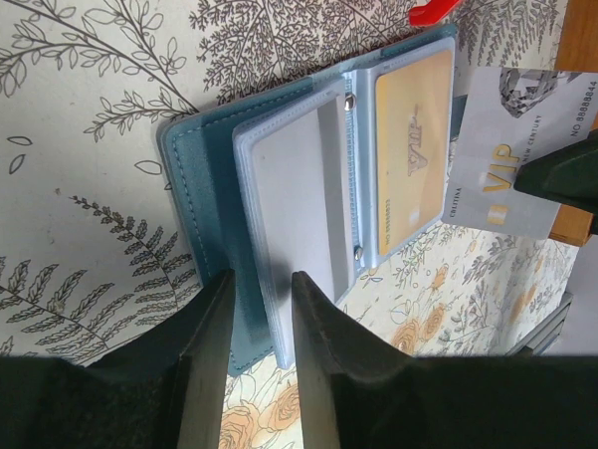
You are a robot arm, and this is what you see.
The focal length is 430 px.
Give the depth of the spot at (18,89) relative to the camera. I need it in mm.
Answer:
91 millimeters
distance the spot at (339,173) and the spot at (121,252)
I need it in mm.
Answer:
84 millimeters
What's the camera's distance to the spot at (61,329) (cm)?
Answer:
11.4 centimeters
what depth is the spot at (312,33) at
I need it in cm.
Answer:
15.0 centimeters
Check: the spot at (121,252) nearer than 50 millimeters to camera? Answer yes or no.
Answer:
No
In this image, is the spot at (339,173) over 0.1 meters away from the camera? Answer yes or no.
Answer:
Yes
